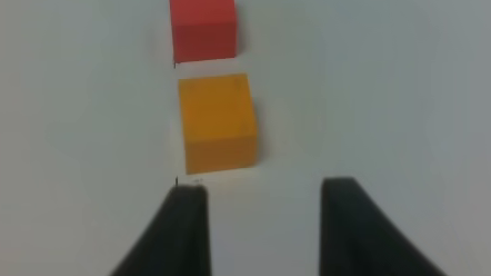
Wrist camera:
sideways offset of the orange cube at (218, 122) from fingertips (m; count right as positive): -0.006
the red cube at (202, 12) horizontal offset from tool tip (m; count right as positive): -0.014
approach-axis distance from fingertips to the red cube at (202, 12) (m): 0.281
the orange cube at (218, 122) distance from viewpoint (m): 0.360
